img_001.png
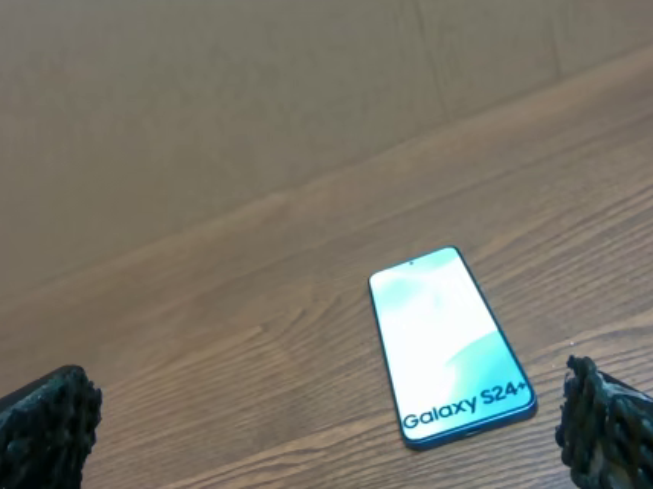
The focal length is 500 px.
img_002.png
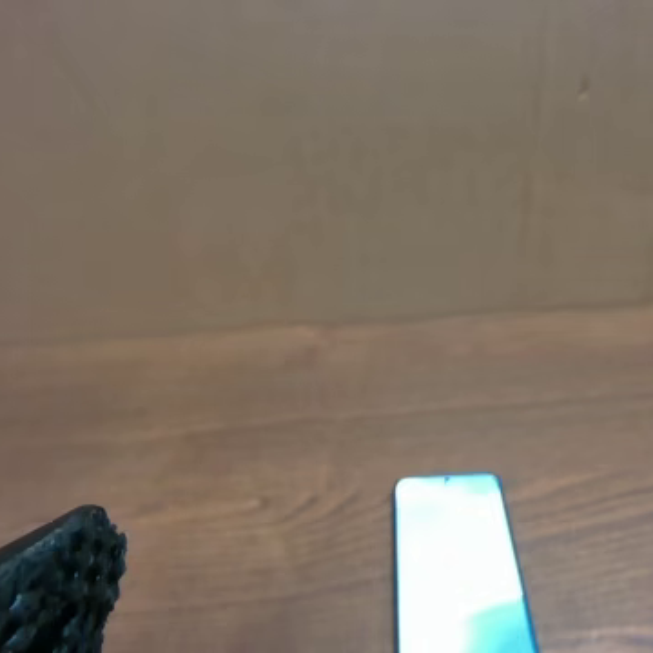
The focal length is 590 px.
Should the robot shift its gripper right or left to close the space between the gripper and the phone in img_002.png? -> Right
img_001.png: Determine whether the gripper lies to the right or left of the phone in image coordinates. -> Left
